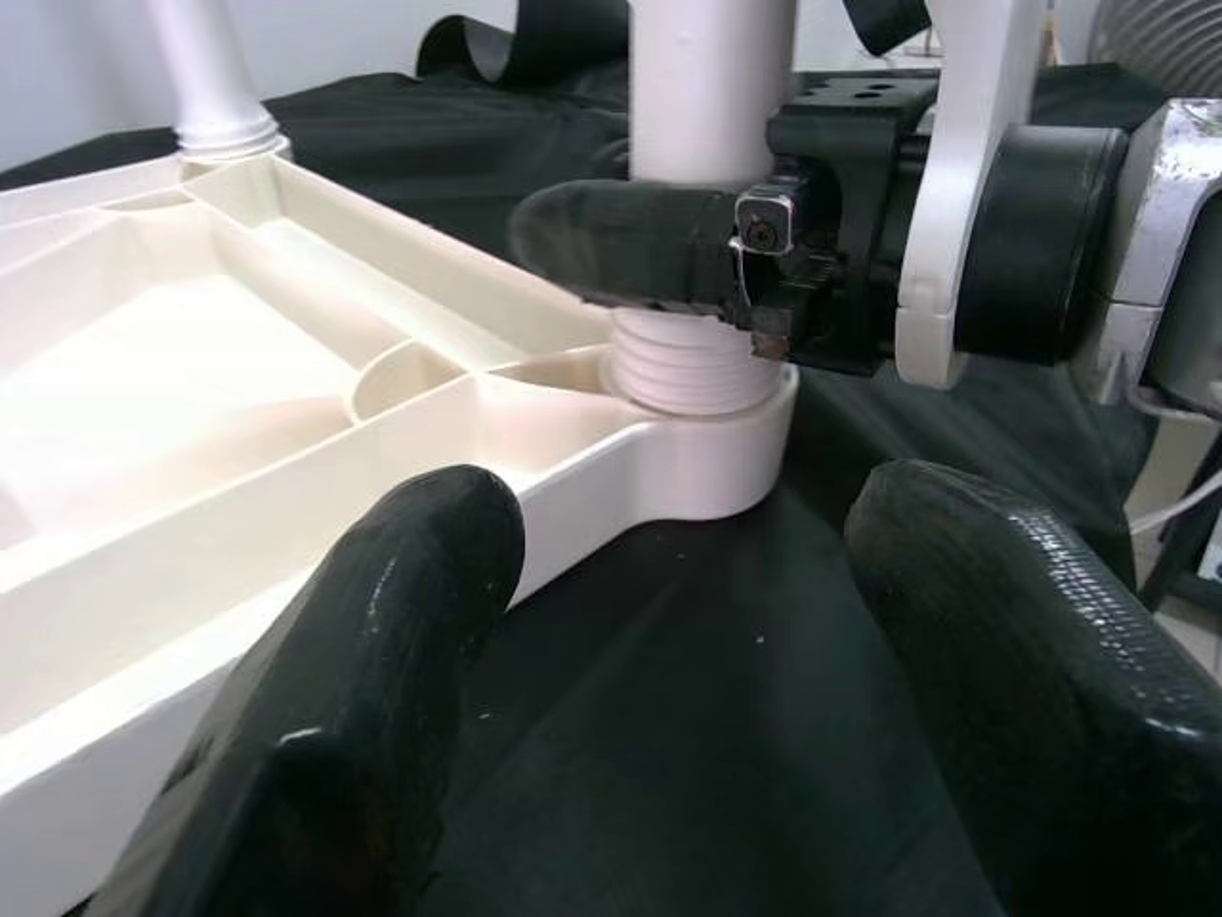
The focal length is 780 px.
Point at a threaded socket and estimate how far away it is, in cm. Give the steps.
Pixel: (697, 373)
Endpoints: (609, 357), (784, 374)
Size in the image = √((784 - 609)² + (374 - 357)²) = 176 px
Actual size ≈ 4.7 cm
Depth = focal length × actual size / size in the image = 780 × 4.7 / 176 = 20.8 cm
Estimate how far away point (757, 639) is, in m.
0.197
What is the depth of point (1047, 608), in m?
0.065
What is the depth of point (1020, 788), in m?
0.066
